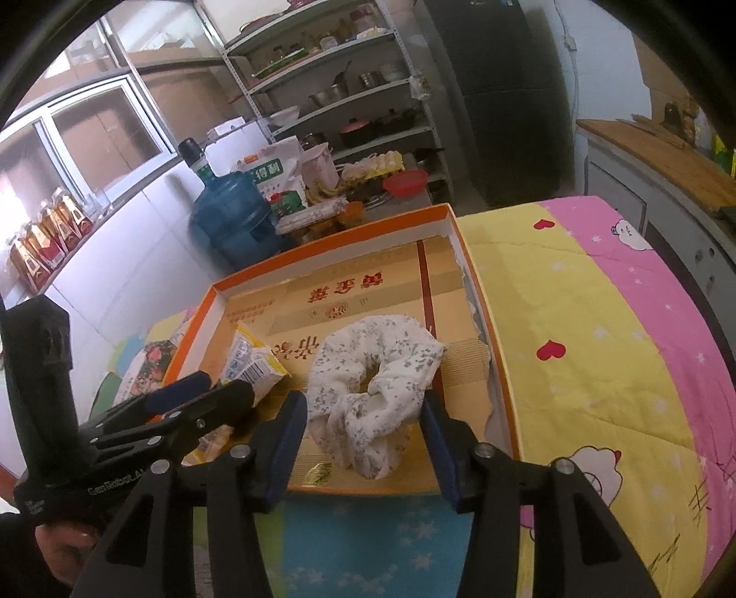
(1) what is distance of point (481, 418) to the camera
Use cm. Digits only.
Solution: 13.8
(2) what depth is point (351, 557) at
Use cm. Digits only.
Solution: 11.4
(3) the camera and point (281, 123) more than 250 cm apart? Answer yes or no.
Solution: no
